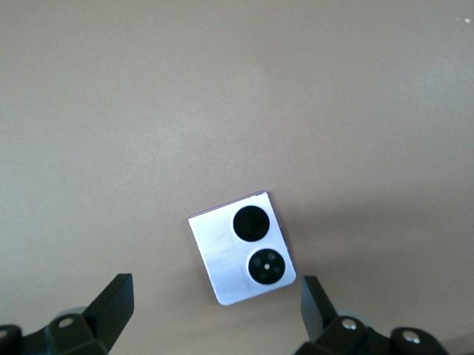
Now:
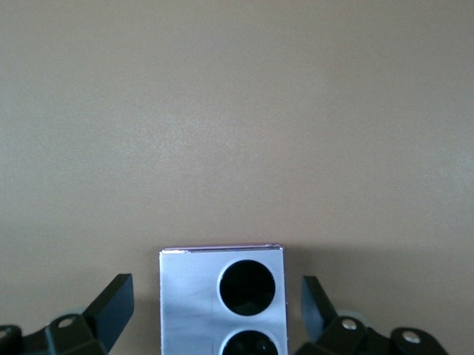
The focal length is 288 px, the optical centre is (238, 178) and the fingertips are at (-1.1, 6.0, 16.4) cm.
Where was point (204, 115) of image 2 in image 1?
[188, 120]
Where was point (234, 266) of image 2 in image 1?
[239, 212]
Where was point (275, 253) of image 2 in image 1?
[262, 197]
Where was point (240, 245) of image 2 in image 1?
[239, 198]
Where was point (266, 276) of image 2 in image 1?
[261, 212]
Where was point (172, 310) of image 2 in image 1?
[209, 252]
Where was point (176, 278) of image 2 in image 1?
[204, 232]
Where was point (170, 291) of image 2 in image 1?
[203, 241]
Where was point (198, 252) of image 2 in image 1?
[213, 210]
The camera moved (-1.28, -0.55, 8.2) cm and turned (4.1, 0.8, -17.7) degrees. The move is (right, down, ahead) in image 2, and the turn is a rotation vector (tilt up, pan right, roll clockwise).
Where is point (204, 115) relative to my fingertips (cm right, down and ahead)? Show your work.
Match in image 1: (188, 120)
Lens distortion: small
Without the rotation = (188, 120) rotated by (-4.1, -0.8, 17.7) degrees = (201, 128)
Disparity in y = 128 - 115 = 13 px
Pixels from centre = 128 - 178 = -50 px
Depth = (focal length × move down - pixels from centre × move ahead) / disparity = (288 × (-0.55) - (-50) × 8.2) / 13 = (-158.4 - (-410)) / 13 = 251.6 / 13 = 19.4 cm
Right of the camera = (x - centre x) × depth / focal length = (204 - 238) × 19.4 / 288 = -2.3 cm
Down from the camera = (y - centre y) × depth / focal length = (115 - 178) × 19.4 / 288 = -4.2 cm
Offset = (right, down, depth) - fingertips = (-2.3, -4.2, 19.4) - (-1.1, 6.0, 16.4) = (-1.2, -10.2, 3.0) cm
Is that point where the fingertips would close? no
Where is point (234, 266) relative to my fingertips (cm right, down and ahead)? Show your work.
Match in image 1: (239, 212)
Lens distortion: small
Without the rotation = (239, 212) rotated by (-4.1, -0.8, 17.7) degrees = (221, 231)
Disparity in y = 231 - 266 = -35 px
Pixels from centre = 231 - 178 = 53 px
Depth = (focal length × move down - pixels from centre × move ahead) / disparity = (288 × (-0.55) - 53 × 8.2) / (-35) = (-158.4 - 434.6) / (-35) = -593 / (-35) = 16.9 cm
Right of the camera = (x - centre x) × depth / focal length = (234 - 238) × 16.9 / 288 = -0.2 cm
Down from the camera = (y - centre y) × depth / focal length = (266 - 178) × 16.9 / 288 = 5.2 cm
Offset = (right, down, depth) - fingertips = (-0.2, 5.2, 16.9) - (-1.1, 6.0, 16.4) = (0.9, -0.8, 0.5) cm
Is that point where the fingertips would close? maybe
